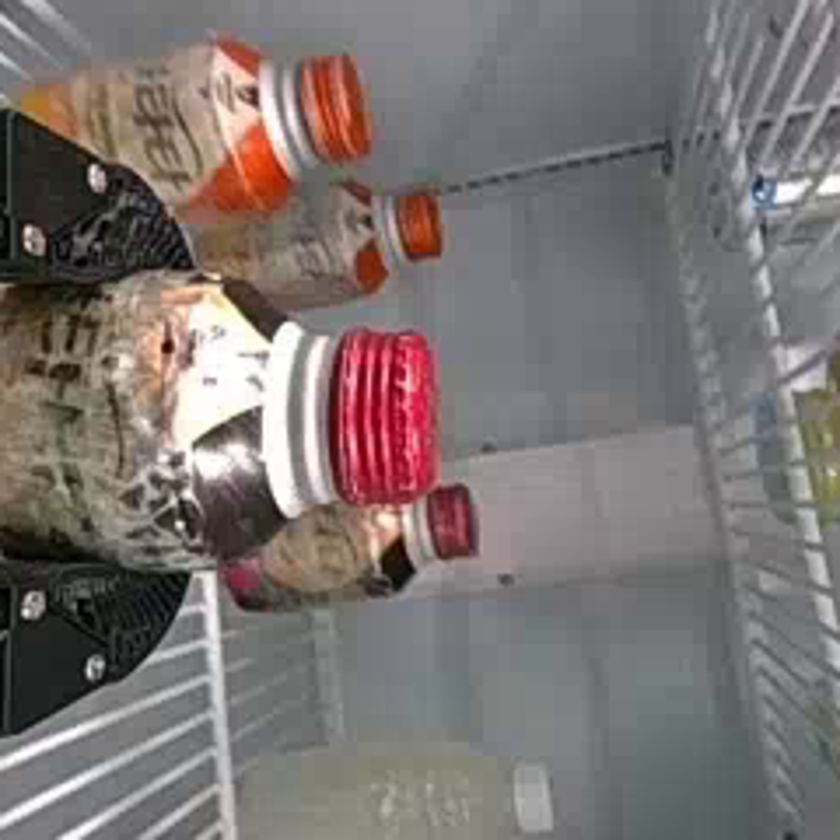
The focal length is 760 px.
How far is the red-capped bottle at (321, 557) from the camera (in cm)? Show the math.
Real size ≈ 13.2 cm
Edges: (221, 574), (477, 531)
Size in pixels = √((477 - 221)² + (574 - 531)²) = 260 px
Depth = focal length × real size / size in pixels = 760 × 13.2 / 260 = 38.6 cm
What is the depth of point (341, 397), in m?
0.16
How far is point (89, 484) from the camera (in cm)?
14.4
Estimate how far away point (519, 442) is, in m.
0.54
